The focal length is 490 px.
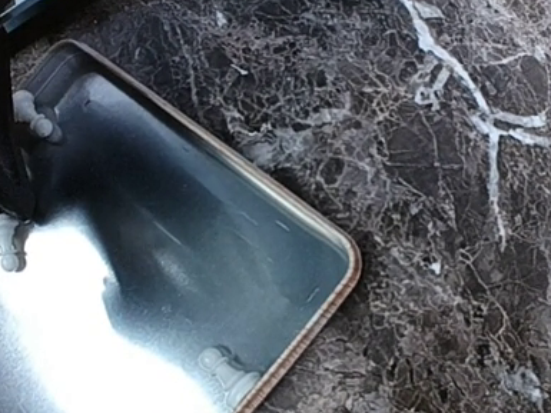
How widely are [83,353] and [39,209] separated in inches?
2.57

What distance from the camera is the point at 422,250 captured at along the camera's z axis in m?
0.169

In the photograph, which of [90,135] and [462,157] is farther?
[90,135]

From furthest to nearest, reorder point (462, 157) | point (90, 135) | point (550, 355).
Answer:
1. point (90, 135)
2. point (462, 157)
3. point (550, 355)

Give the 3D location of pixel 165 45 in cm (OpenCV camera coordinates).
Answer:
(-4.9, -7.2, 20.8)

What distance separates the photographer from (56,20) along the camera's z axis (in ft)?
0.718

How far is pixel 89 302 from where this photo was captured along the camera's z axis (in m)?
0.182

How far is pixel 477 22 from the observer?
0.619ft

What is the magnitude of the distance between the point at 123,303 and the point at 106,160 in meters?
0.060

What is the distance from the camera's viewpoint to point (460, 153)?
6.92 inches

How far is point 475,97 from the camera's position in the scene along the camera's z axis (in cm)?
18.0

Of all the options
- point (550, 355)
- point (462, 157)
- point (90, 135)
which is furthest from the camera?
point (90, 135)

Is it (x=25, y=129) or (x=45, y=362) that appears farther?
(x=25, y=129)

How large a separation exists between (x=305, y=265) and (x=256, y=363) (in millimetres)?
39

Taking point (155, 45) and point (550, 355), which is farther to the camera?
point (155, 45)

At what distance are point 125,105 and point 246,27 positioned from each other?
0.062 metres

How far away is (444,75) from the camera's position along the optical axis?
18.5 cm

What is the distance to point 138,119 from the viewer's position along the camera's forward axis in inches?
7.80

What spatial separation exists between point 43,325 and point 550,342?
197 millimetres

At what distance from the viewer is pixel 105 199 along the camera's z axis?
19.2 centimetres

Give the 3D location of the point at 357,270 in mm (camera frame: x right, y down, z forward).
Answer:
(28, 22, 167)

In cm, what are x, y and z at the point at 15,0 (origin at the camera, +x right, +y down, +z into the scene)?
(-13.3, -10.6, 21.3)

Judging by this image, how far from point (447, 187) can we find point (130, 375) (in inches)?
5.41
